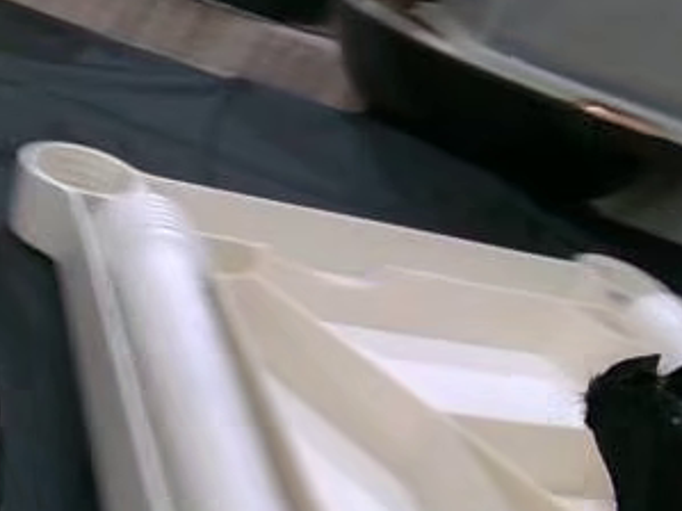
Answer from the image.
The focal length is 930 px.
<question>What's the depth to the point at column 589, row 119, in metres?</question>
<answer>0.700</answer>
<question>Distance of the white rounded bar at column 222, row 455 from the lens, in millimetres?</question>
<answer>267</answer>
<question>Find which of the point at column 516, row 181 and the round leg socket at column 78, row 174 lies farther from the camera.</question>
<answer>point at column 516, row 181</answer>
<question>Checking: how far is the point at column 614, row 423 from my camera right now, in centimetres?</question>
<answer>10.5</answer>
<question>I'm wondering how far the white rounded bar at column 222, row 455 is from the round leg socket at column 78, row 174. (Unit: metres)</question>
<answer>0.202</answer>
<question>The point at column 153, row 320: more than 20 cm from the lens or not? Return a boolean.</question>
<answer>true</answer>
